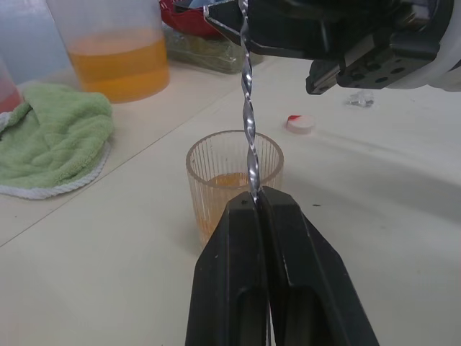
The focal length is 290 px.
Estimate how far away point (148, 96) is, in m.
0.489
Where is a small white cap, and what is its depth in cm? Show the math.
Position in the image: (301, 123)
Edges: (285, 125), (314, 125)
Apparent size = 314 - 285 = 29 px
Actual size ≈ 3.8 cm
Depth = focal length · actual size / apparent size = 290 · 3.8 / 29 = 38.0 cm
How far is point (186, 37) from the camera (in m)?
0.552
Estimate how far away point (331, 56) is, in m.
0.153
